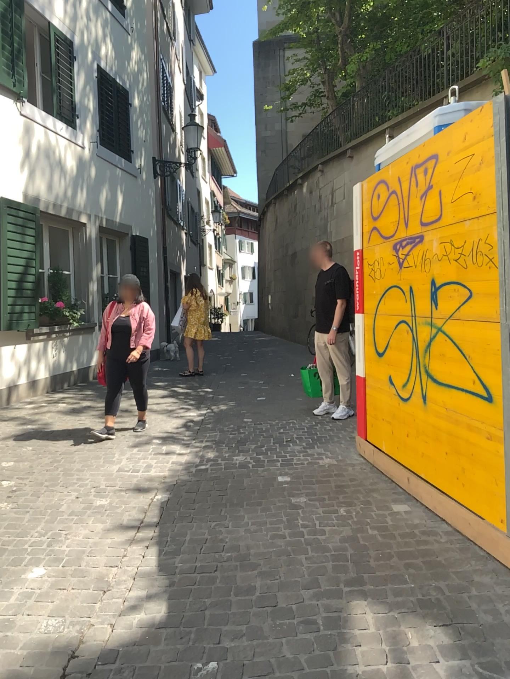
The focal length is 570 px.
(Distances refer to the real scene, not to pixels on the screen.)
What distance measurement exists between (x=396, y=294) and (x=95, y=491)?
2.45m

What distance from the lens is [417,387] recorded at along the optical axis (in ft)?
11.6

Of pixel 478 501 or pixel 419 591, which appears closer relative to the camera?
pixel 419 591

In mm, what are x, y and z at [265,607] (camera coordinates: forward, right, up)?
(2430, 41, -1152)

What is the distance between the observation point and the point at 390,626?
88.6 inches

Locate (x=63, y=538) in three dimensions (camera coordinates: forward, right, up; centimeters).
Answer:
(316, -106, -111)

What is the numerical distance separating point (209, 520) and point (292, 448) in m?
1.56

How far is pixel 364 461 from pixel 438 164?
2280mm

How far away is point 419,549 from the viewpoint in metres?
2.89

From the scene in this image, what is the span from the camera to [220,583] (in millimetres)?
2646

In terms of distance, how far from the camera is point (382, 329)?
4094 millimetres

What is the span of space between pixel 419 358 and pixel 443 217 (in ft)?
2.90

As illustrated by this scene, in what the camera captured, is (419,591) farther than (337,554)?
No

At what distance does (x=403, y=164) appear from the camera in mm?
3543

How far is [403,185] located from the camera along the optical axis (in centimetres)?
358

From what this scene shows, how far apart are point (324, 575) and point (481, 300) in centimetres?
152

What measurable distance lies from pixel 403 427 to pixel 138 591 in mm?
1996

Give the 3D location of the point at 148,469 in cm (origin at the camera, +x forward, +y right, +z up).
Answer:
(442, -83, -102)

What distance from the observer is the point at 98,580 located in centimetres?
271

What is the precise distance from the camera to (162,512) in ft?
11.7
